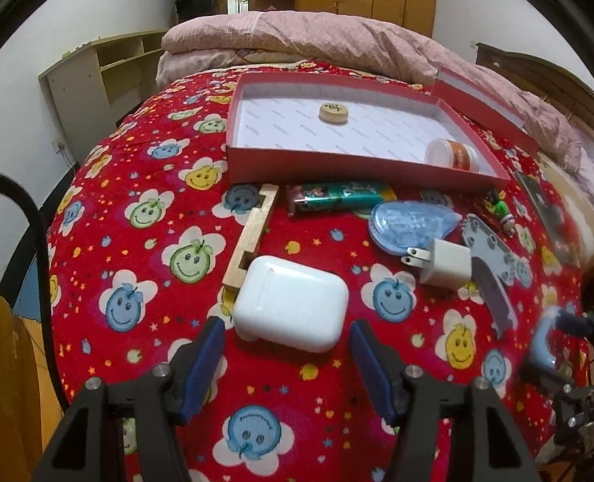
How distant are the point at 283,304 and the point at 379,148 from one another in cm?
18.1

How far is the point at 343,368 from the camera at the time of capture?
11.5cm

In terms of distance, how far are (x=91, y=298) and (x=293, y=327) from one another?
0.425 feet

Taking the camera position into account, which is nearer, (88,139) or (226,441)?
(226,441)

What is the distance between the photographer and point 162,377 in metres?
0.07

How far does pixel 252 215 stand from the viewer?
15.2cm

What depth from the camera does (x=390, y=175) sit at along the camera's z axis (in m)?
0.18

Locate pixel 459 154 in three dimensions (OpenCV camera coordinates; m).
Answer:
(0.142, -0.077, 0.172)

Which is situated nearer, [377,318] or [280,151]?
[377,318]

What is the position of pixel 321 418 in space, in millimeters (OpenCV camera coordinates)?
(13, 88, 99)

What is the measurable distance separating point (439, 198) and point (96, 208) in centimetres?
29.5

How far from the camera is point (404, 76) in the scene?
2.056ft

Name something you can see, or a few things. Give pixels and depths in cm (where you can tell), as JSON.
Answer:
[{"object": "clear blue shell", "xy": [408, 224]}, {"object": "small orange-labelled bottle", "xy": [453, 154], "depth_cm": 17.1}, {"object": "white earbud case", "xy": [291, 303], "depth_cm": 11.5}, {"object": "white charger", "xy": [445, 262], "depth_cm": 12.9}, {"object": "wooden stick", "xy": [251, 236], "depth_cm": 14.4}, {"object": "green wrapper", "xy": [340, 196], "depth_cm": 16.6}]

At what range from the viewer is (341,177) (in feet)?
0.58

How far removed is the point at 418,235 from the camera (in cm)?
15.4

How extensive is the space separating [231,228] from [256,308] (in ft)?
0.21

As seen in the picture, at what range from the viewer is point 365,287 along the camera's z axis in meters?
0.14

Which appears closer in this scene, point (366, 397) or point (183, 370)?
point (183, 370)
